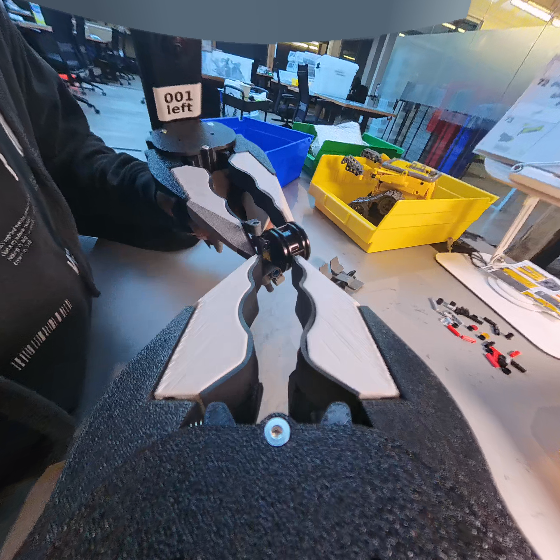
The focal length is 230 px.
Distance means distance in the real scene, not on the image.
Question: How far is pixel 19,242 from pixel 458,339?
Answer: approx. 0.422 metres

Question: Which is the more faraway one, pixel 518,31 or pixel 458,339?
Answer: pixel 518,31

Question: Can you tell me whether pixel 239,417 or pixel 115,59 is closer to the camera?
Answer: pixel 239,417

Question: What's the z-distance of pixel 262,406 from the camera?
Answer: approx. 0.196 metres

